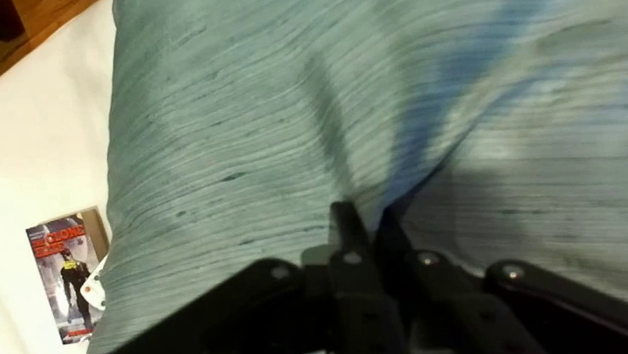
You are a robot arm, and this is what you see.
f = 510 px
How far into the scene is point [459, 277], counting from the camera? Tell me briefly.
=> The camera is 4.8 inches from point [459, 277].
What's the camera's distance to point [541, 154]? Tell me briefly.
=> It's roughly 6.1 inches from the lens.
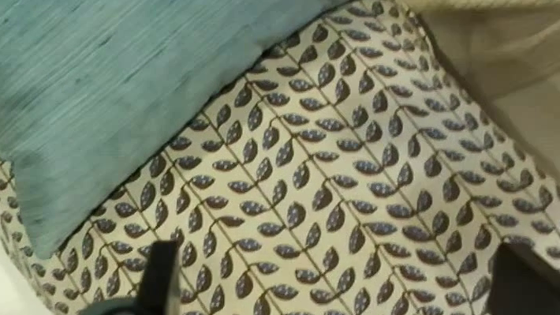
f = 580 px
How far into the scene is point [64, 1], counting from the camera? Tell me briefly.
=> The camera is 14.8 inches from point [64, 1].
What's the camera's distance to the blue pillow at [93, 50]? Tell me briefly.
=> It's roughly 15.1 inches from the lens.
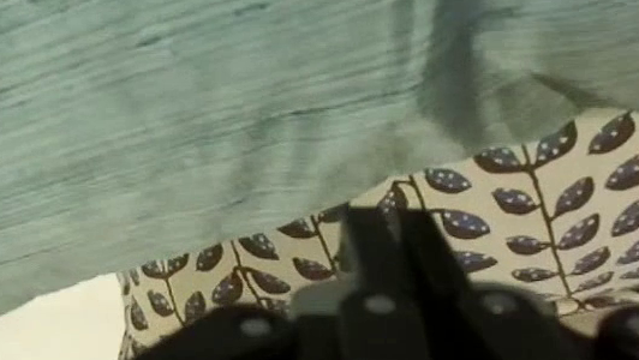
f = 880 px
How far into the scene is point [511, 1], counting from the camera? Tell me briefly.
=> The camera is 7.7 inches from point [511, 1].
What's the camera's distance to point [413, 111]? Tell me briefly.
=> It's roughly 8.3 inches from the lens.
